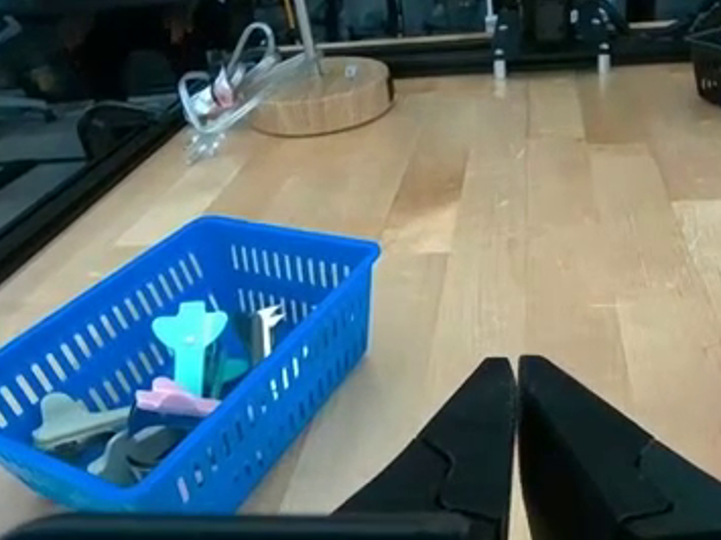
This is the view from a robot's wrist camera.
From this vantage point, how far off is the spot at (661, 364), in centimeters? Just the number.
29.3
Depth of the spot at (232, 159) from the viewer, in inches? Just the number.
23.2
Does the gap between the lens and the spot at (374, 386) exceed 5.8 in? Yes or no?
yes
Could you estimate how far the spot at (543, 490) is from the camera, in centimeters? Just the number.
8.2
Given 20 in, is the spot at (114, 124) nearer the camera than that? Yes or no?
no
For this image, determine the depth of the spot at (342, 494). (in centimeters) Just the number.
26.5
